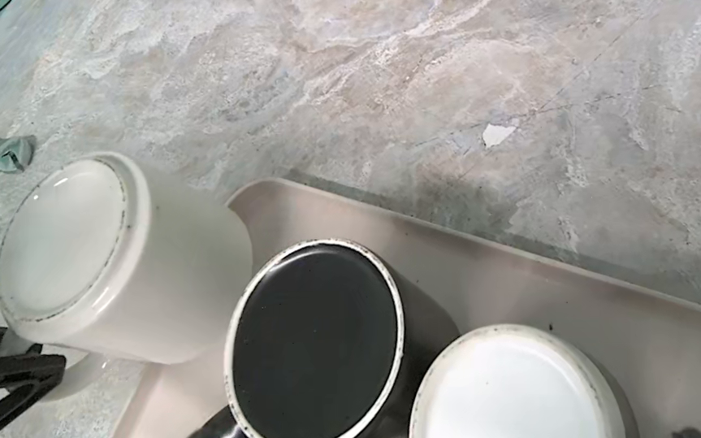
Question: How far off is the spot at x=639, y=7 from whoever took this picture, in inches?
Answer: Looks like 12.5 in.

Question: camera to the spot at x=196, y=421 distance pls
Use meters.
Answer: 0.354 m from the camera.

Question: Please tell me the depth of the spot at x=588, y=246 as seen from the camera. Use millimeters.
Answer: Its depth is about 288 mm.

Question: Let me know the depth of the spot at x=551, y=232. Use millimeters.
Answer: The depth is 299 mm.

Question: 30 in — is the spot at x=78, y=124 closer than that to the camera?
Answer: Yes

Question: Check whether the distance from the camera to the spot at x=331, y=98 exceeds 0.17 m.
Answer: Yes

